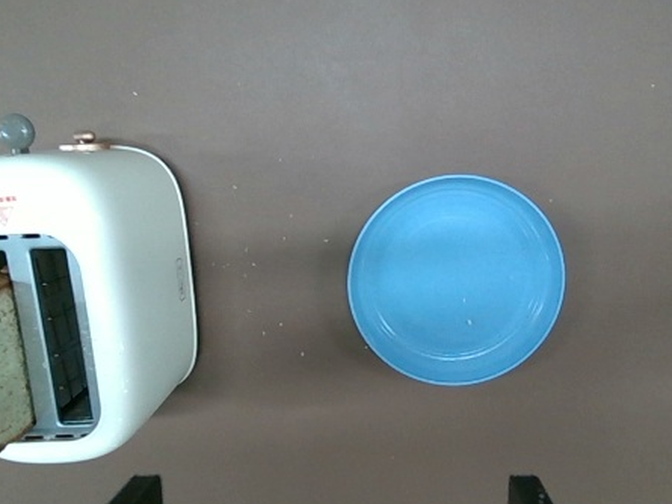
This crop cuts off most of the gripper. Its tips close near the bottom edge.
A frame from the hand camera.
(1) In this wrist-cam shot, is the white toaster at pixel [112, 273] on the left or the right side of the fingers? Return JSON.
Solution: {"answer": "left"}
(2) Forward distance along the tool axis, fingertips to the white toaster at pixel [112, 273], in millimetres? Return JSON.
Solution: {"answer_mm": 240}
